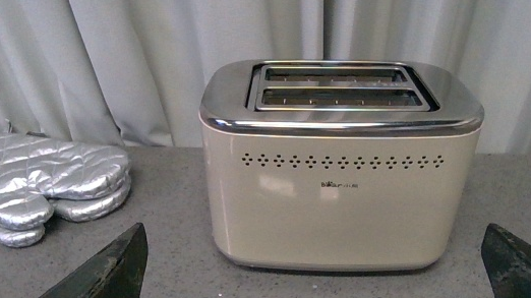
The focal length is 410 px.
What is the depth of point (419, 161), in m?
0.332
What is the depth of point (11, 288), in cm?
40.8
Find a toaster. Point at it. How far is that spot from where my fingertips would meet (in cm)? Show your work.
Where the fingertips would meet: pixel (304, 234), depth ~ 10.0 cm
Toaster: pixel (339, 159), depth ~ 32.9 cm
Ahead = object depth - fingertip depth = 32.9 - 10.0 = 22.9 cm
Right of the fingertips ~ 4.6 cm
Down from the fingertips ~ -1.0 cm
Distance = sqrt(ahead**2 + right**2 + down**2) = sqrt(22.9**2 + 4.6**2 + (-1.0)**2) = 23.4 cm
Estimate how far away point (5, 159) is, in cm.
53.9
